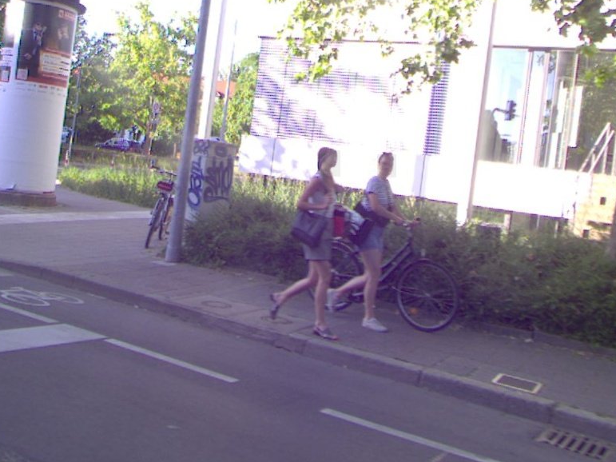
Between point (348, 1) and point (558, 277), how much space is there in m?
5.34

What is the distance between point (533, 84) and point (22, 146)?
45.6ft

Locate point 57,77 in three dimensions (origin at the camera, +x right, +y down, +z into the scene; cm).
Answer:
(-486, -287, 1494)

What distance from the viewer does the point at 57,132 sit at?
49.8ft

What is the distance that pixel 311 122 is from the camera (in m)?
24.3

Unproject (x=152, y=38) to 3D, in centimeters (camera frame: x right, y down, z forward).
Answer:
(-974, -1157, 4807)

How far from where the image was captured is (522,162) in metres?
22.0

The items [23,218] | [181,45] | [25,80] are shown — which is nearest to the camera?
[23,218]

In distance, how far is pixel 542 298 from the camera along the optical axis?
8.29 metres

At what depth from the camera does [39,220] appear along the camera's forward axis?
13.4m

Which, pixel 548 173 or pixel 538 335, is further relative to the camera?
pixel 548 173

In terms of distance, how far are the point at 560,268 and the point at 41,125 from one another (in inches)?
397

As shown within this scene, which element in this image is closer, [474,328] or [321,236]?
[321,236]

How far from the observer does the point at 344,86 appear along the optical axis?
23704 millimetres

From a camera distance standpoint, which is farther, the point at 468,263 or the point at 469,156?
the point at 469,156

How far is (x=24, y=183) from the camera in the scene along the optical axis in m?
14.8

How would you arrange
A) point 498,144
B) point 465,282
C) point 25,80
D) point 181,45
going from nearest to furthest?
point 465,282 → point 25,80 → point 498,144 → point 181,45

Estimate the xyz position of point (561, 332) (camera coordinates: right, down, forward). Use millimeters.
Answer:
(2576, 978, 8280)

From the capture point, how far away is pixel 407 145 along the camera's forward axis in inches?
896

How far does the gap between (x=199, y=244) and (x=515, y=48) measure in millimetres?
14062

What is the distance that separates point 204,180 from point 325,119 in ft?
43.0

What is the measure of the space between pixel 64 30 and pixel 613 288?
11.2 m

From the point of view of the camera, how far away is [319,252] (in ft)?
24.2
